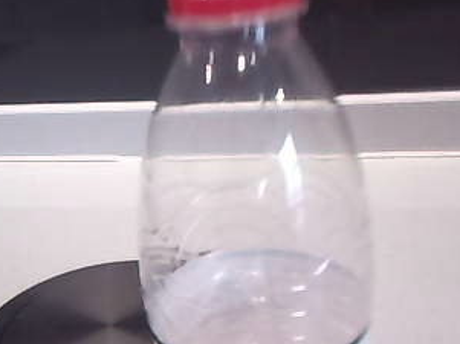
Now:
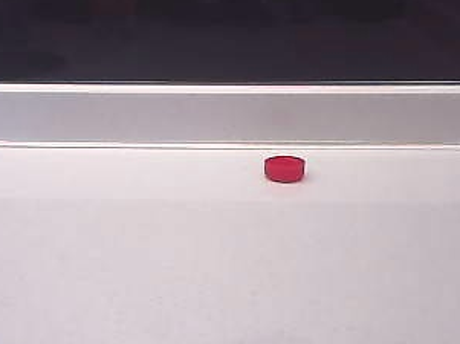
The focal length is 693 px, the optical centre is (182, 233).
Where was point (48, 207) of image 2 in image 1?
[391, 232]
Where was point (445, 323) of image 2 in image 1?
out of view
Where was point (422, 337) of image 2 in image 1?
out of view
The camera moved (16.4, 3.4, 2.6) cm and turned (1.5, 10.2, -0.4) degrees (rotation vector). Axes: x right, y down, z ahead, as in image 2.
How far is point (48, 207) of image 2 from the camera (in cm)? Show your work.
In image 1: (391, 232)
Lens distortion: small
Corrected for the turn = (391, 232) rotated by (-1.5, -10.2, 0.4) degrees = (262, 251)
Parallax in x = 262 - 48 = 214 px
Pixels from centre = 262 - 182 = 80 px
Depth = (focal length · move right - pixels from centre · move ahead) / parallax = (693 · 16.4 - 80 · 2.6) / 214 = (11365.2 - 208) / 214 = 11157.2 / 214 = 52.1 cm
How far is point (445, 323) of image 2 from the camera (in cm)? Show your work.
In image 1: out of view, so can't triangulate
Estimated depth ≈ 37.4 cm
